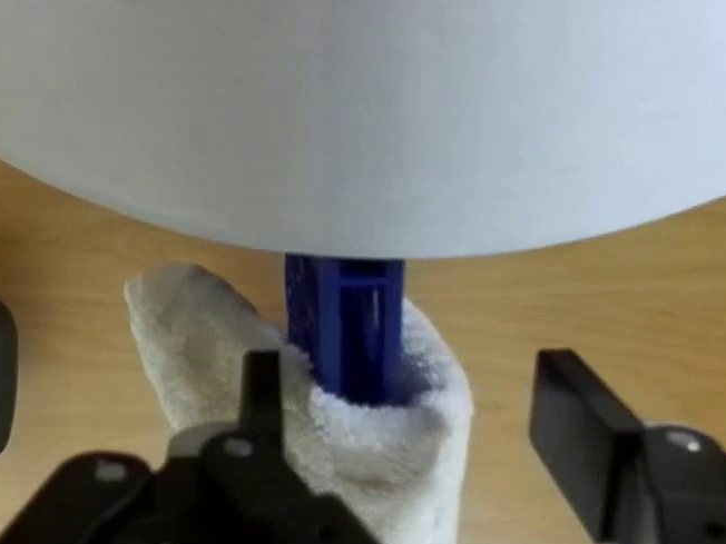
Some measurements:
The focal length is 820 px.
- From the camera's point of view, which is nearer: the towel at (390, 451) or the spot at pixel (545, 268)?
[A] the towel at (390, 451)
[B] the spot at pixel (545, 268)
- [A] the towel at (390, 451)
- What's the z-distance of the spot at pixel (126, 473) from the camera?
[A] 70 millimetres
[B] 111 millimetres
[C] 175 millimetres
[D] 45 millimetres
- [B] 111 millimetres
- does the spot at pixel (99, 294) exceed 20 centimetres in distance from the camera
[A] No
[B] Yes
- [B] Yes
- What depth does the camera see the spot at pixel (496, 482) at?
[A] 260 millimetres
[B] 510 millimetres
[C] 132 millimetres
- [B] 510 millimetres
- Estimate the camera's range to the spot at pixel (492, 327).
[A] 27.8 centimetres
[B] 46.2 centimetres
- [B] 46.2 centimetres
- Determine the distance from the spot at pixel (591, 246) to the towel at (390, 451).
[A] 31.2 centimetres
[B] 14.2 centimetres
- [A] 31.2 centimetres
